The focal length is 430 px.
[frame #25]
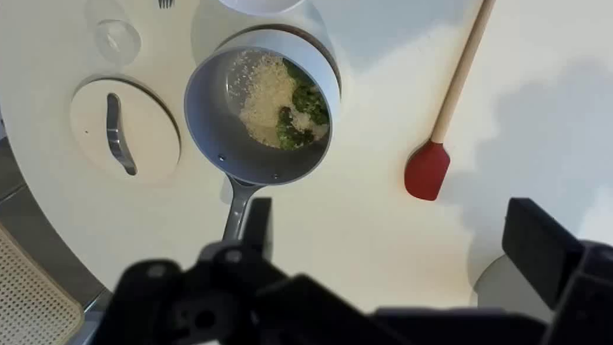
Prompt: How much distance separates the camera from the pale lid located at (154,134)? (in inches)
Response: about 28.6 in

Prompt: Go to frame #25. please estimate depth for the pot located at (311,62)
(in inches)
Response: about 20.7 in

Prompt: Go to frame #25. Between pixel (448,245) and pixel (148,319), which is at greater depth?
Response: pixel (448,245)

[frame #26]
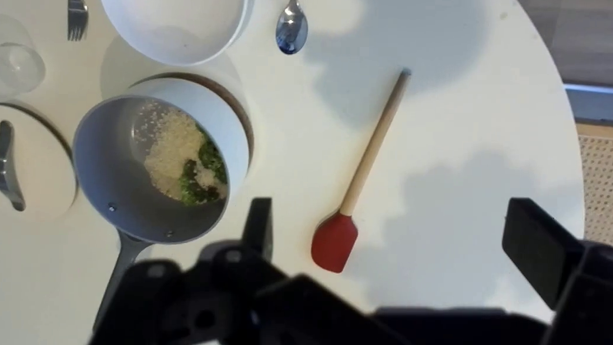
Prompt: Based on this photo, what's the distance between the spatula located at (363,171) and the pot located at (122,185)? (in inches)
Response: about 13.1 in

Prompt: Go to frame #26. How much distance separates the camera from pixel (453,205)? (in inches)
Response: about 24.0 in

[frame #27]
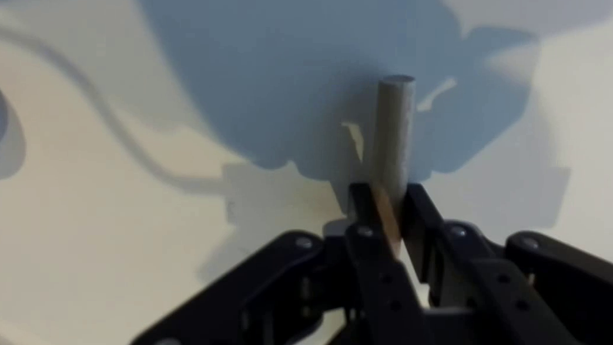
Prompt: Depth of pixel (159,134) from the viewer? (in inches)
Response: about 6.4 in

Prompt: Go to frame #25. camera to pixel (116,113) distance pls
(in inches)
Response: about 27.9 in

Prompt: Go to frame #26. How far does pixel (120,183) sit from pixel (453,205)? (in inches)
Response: about 18.3 in

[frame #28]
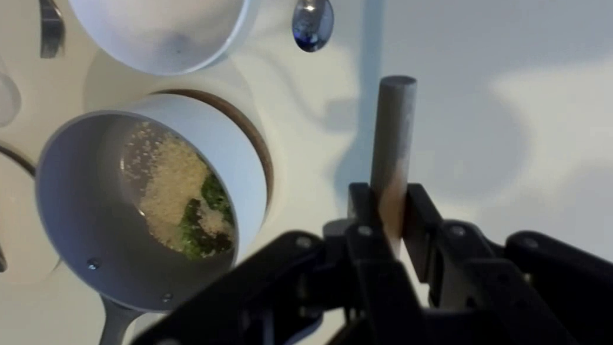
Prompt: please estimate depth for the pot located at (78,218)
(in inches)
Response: about 17.2 in

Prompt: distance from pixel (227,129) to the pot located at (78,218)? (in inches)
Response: about 7.2 in

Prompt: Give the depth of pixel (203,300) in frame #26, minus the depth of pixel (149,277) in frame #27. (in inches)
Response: -3.1 in

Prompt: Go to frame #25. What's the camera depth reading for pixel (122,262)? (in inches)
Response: about 36.8 in

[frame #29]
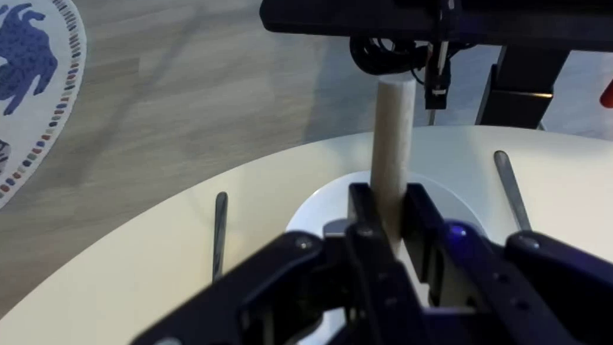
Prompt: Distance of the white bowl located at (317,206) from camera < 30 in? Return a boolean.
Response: true

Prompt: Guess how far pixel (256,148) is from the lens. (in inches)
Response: about 54.6 in

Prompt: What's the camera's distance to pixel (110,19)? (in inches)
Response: about 71.0 in

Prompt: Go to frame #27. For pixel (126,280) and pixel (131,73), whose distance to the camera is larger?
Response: pixel (126,280)

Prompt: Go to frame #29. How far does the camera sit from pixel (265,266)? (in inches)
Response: about 4.3 in

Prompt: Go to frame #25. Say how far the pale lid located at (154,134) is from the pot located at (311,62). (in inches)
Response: about 13.3 in

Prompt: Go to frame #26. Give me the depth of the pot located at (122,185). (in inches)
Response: about 23.4 in

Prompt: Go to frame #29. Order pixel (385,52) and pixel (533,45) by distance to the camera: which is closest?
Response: pixel (533,45)

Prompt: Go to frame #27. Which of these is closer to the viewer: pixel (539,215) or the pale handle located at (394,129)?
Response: the pale handle located at (394,129)

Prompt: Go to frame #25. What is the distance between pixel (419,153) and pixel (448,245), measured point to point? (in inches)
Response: about 7.6 in

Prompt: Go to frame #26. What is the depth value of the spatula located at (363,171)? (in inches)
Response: about 23.5 in

